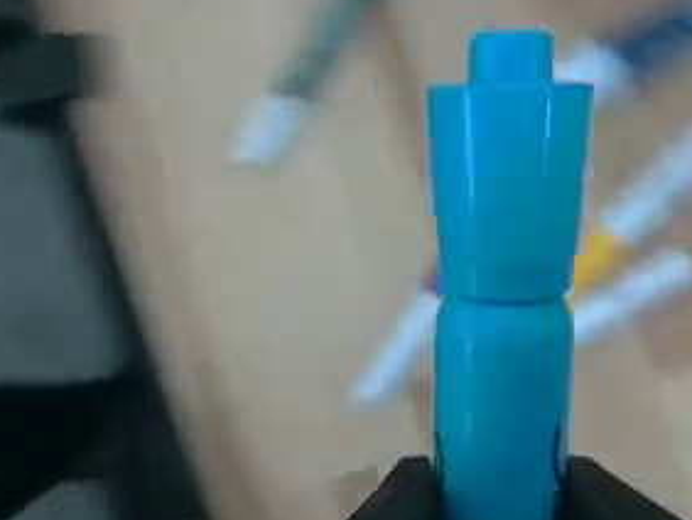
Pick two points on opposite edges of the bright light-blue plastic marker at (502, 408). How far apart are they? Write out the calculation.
Real size: about 1.6 cm
Edge pixels: (435, 408), (568, 408)
Apparent size = 568 - 435 = 133 px
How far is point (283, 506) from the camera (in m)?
0.315
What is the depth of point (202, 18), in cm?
31.0
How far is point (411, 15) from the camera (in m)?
0.287
